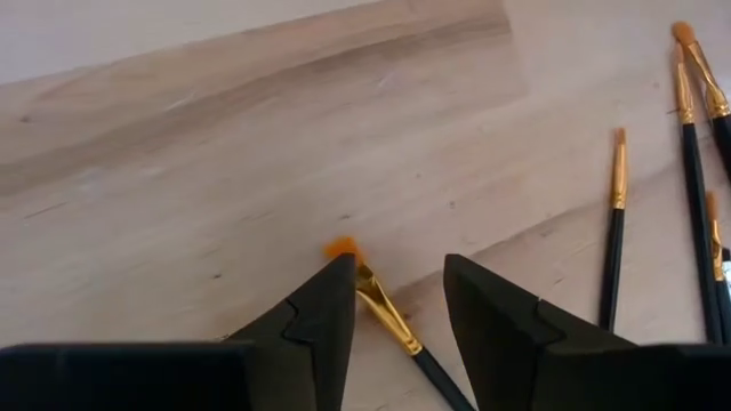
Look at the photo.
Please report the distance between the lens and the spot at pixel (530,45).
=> 13.4 cm
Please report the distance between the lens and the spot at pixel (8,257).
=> 8.7 cm
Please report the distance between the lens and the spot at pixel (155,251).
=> 9.7 cm
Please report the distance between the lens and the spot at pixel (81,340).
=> 9.2 cm
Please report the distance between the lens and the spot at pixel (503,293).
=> 7.7 cm
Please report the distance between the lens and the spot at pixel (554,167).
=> 13.7 cm
